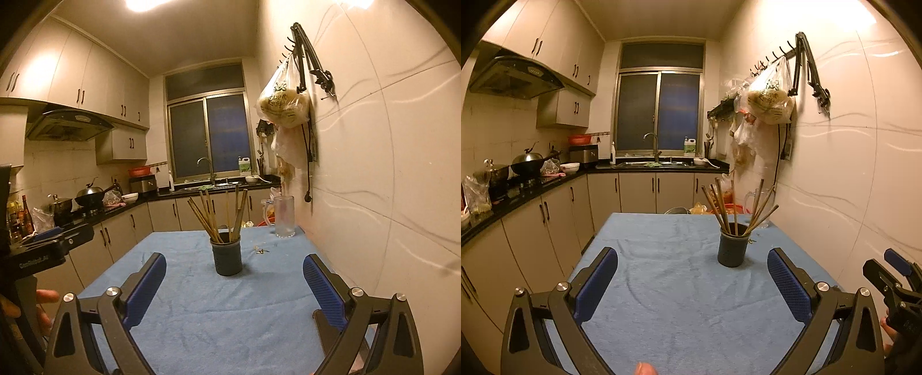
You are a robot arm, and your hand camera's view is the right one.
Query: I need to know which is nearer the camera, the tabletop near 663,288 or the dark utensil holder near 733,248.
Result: the tabletop
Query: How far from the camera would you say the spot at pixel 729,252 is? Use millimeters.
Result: 427 mm
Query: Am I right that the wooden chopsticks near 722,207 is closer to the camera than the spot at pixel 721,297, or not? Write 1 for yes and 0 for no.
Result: 0
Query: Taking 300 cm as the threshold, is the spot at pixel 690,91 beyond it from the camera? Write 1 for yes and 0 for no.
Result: 0
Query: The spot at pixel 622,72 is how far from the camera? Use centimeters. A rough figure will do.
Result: 178 cm
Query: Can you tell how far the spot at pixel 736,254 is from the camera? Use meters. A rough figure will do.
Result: 0.43 m
